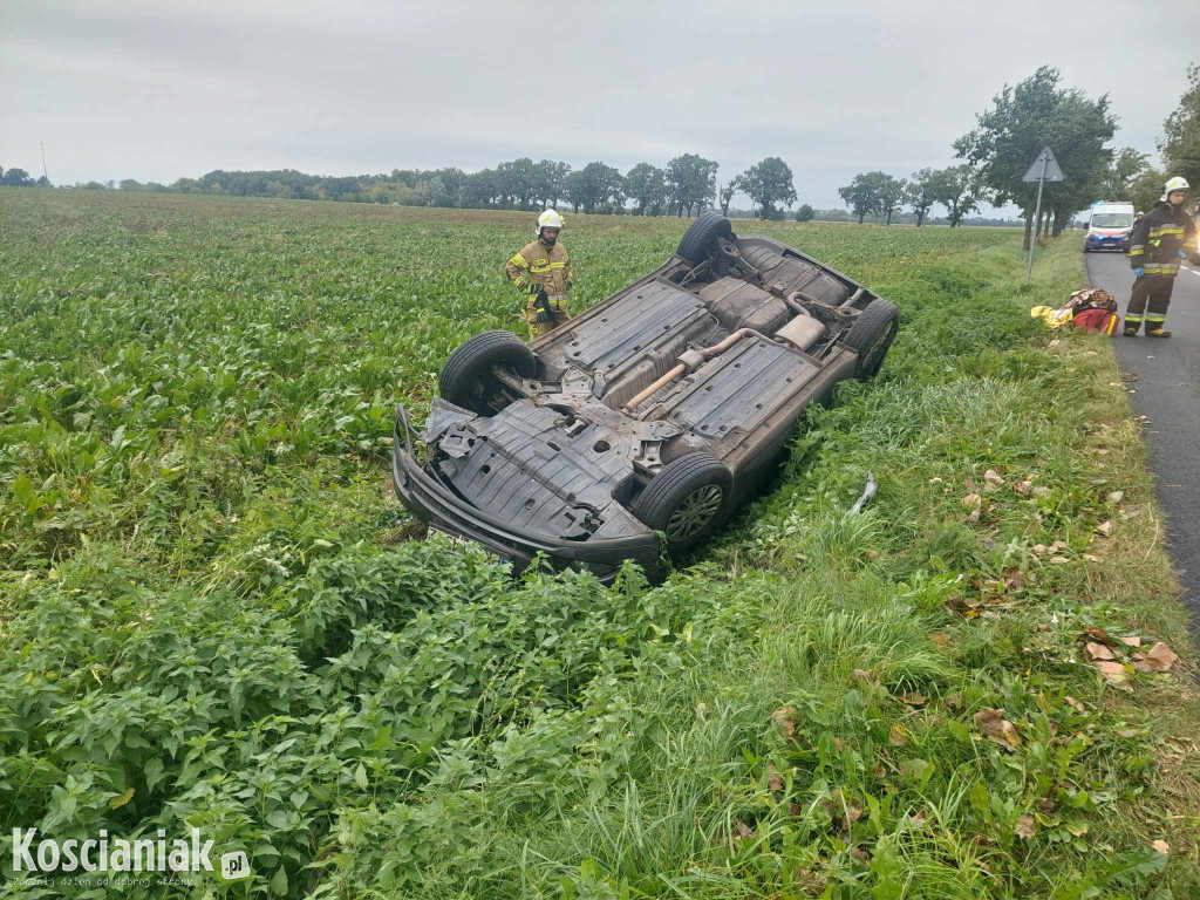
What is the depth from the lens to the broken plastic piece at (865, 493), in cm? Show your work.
Opposite edges: (872, 473), (851, 515)
Actual size parallel to the image plane ≈ 30.4 cm
Apparent size = √((872 − 851)² + (515 − 473)²) = 47 px
Focal length ≈ 700 px
Distance from the camera = focal length × actual size / apparent size = 700 × 30.4 / 47 = 452.8 cm
